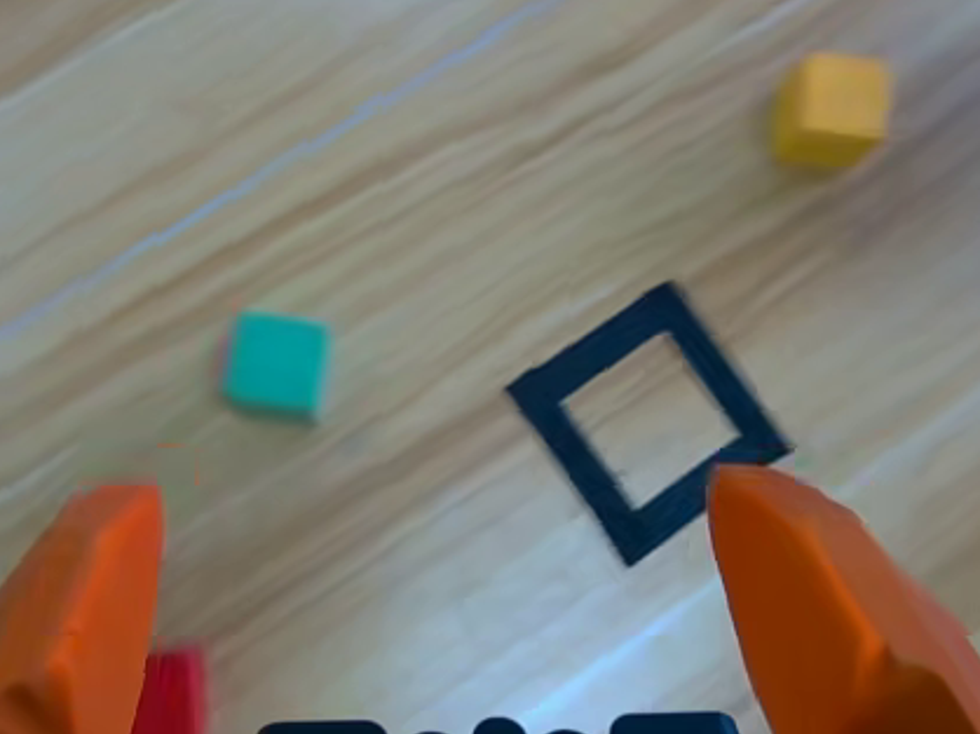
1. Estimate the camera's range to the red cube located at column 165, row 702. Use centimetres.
38.4 centimetres
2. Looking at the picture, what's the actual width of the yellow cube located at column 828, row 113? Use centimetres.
5.2 centimetres
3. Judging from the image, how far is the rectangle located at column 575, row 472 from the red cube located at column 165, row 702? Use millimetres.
212 millimetres
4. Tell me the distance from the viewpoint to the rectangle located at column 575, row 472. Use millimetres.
437 millimetres
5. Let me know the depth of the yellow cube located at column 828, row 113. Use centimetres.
42.5 centimetres
